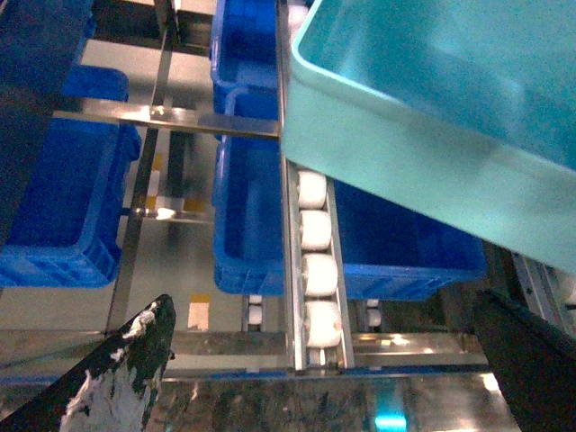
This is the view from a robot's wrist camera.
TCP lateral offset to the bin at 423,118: 6.2 centimeters to the right.
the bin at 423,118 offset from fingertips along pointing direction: 12.2 centimeters.
